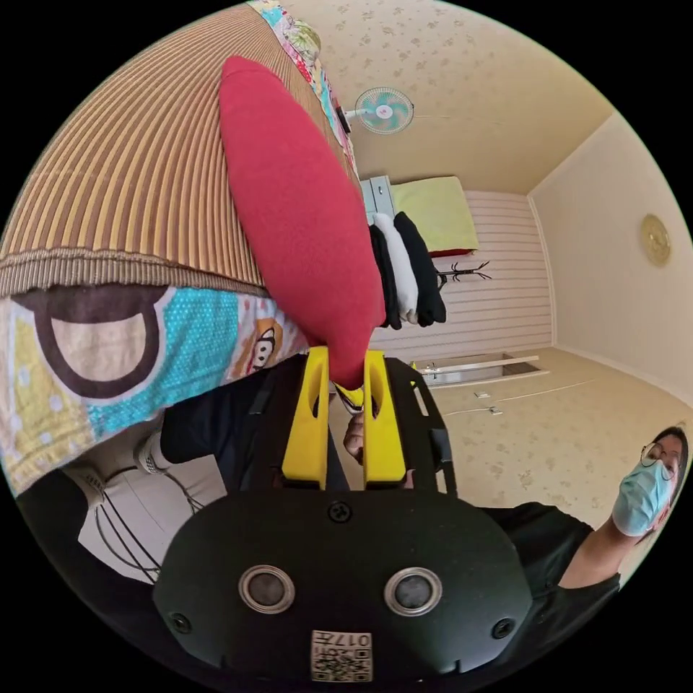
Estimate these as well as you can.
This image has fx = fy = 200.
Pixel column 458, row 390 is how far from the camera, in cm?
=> 172.4 cm
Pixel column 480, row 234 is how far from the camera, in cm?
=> 220.4 cm
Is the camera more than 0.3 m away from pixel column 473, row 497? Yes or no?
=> yes
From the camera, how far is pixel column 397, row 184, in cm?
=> 200.7 cm
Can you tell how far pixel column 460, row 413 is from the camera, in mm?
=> 1315 mm
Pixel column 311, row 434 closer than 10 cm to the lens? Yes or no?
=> yes
